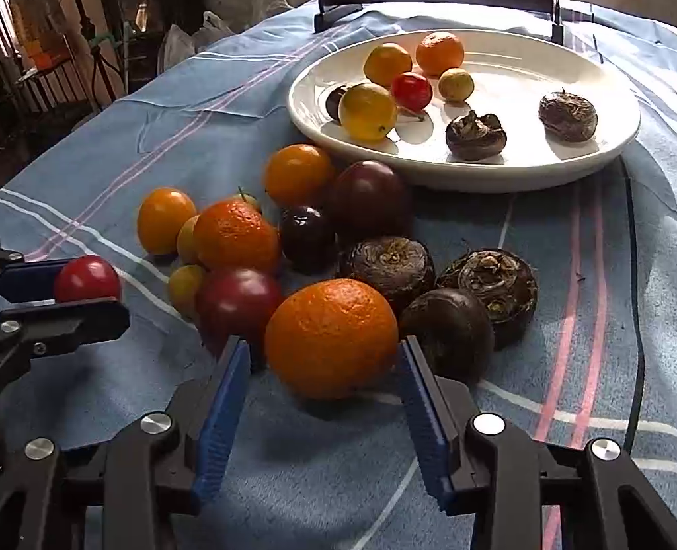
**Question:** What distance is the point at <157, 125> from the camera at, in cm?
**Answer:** Looking through the camera, the point at <157, 125> is about 36.0 centimeters away.

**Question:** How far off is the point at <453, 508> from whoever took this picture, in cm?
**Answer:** The z-distance from the camera to the point at <453, 508> is 6.8 centimeters.

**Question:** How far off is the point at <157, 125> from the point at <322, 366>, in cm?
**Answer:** As the crow flies, the point at <322, 366> to the point at <157, 125> is 34.5 centimeters.

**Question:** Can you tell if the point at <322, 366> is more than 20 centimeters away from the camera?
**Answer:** no

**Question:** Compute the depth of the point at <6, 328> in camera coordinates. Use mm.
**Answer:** From where the picture was taken, the point at <6, 328> is about 103 millimeters away.

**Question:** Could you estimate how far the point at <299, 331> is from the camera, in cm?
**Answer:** In this image, the depth of the point at <299, 331> is roughly 12.7 centimeters.

